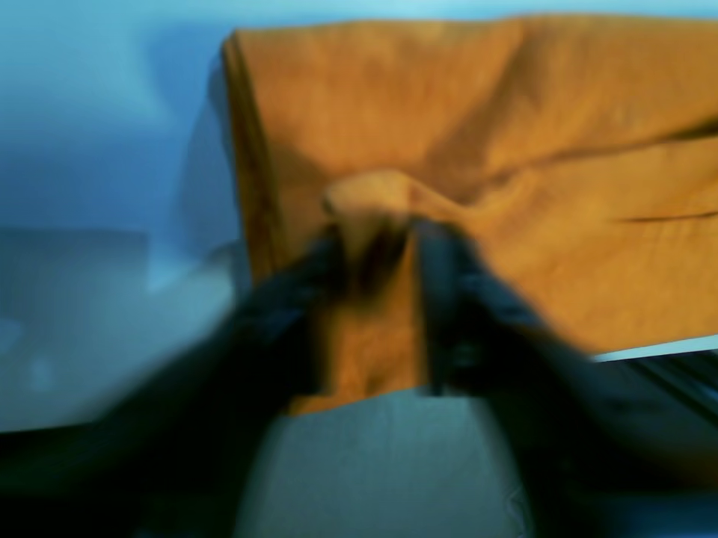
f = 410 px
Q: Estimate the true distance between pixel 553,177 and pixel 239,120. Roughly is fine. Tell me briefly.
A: Straight line: 0.12 m.
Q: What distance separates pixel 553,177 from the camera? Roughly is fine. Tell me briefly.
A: I'd say 0.15 m.
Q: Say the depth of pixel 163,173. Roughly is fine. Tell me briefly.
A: About 0.16 m.
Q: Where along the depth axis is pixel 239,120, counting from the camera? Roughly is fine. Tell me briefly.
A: Looks like 0.14 m.
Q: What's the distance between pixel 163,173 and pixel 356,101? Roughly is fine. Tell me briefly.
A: Roughly 0.08 m.
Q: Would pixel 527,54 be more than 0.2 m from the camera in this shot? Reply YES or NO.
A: NO
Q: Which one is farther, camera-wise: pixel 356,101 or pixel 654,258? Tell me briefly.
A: The farther one is pixel 654,258.
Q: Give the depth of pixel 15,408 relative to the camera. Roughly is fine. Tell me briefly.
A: Approximately 0.19 m.
